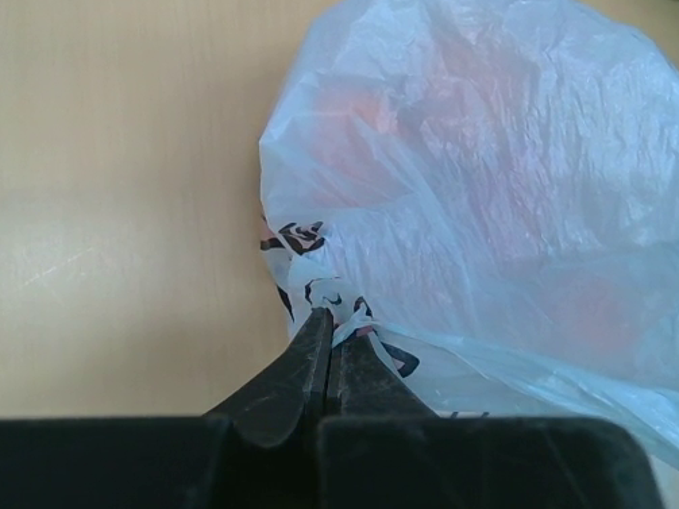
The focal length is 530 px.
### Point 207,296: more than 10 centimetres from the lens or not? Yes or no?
Yes

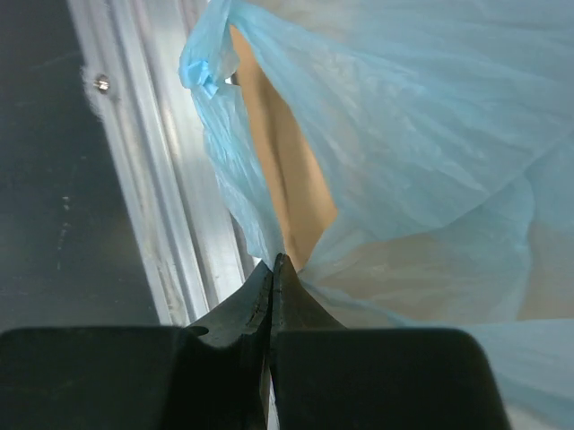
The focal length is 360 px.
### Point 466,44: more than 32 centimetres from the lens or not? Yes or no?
No

